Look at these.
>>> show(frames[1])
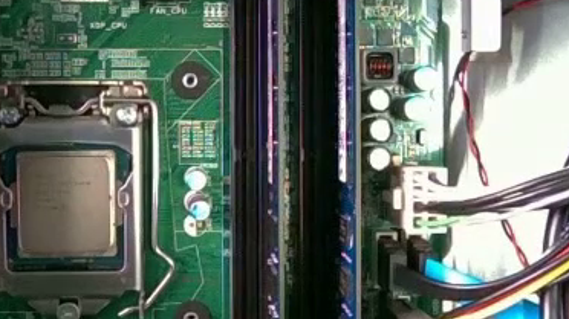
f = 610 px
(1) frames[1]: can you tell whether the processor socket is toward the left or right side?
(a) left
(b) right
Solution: a
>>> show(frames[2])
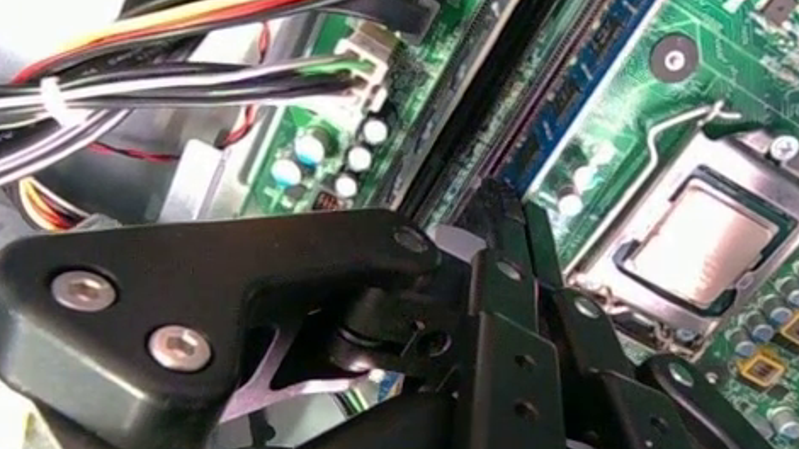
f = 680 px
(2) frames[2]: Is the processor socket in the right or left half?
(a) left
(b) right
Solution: b
